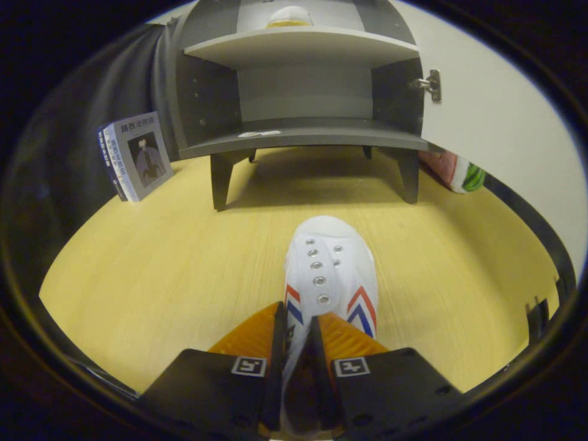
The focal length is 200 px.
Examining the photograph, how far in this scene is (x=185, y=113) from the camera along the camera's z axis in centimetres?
20.5

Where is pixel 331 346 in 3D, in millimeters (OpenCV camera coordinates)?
(18, 74, 83)

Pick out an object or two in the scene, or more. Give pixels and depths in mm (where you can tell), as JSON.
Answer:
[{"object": "grey shoe cabinet", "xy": [303, 92], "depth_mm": 390}, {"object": "white canvas shoe", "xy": [330, 269], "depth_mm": 146}, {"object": "yellow wooden table", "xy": [162, 269], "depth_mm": 206}, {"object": "book", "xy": [136, 156]}]

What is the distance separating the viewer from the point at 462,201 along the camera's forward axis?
0.28m

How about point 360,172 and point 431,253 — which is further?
point 360,172

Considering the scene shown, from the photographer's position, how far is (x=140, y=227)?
0.29 metres

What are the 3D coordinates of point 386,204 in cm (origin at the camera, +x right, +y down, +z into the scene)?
(14.1, -3.0, 28.3)

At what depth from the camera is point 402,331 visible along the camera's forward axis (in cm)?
12.6

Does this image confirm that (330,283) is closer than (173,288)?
Yes

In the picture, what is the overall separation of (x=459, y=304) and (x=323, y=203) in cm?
23.8

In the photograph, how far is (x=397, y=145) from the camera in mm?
208

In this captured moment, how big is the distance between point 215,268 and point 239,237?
5.6cm

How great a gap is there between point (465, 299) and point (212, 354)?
0.23 metres

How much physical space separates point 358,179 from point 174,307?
36.6cm

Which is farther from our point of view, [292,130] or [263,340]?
[292,130]

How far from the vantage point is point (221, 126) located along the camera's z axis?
1.035ft

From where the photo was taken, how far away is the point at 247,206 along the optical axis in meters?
0.31

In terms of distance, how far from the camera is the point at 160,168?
0.44 metres
